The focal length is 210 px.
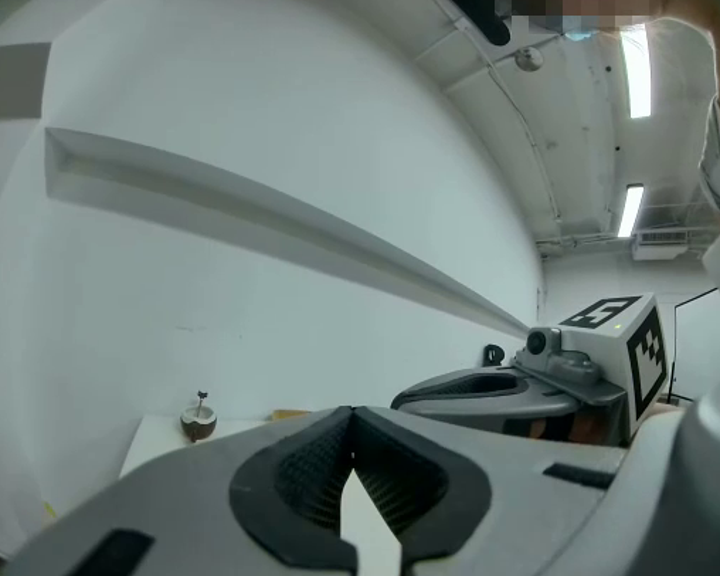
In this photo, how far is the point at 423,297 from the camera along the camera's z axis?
1230 millimetres

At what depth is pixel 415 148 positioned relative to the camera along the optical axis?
3.537ft

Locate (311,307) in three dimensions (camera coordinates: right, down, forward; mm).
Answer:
(-185, 72, 795)

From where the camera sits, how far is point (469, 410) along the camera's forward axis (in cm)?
9.4

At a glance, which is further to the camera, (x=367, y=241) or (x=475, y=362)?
(x=475, y=362)

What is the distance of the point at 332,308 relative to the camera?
852mm

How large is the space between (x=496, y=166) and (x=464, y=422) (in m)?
2.99

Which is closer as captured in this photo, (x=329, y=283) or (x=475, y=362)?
(x=329, y=283)

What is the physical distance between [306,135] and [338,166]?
158 millimetres

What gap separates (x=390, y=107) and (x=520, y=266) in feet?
8.00

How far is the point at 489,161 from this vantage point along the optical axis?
6.562 feet

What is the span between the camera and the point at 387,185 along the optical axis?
35.31 inches

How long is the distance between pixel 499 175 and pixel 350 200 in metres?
2.43

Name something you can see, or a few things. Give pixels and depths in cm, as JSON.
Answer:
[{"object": "stick", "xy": [201, 403], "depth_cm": 53.0}]

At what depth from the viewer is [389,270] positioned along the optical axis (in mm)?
1066

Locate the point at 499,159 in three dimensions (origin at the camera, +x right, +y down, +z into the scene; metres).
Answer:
(1.654, -1.534, 2.112)

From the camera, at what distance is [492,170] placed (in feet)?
6.57

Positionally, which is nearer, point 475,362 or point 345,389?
point 345,389
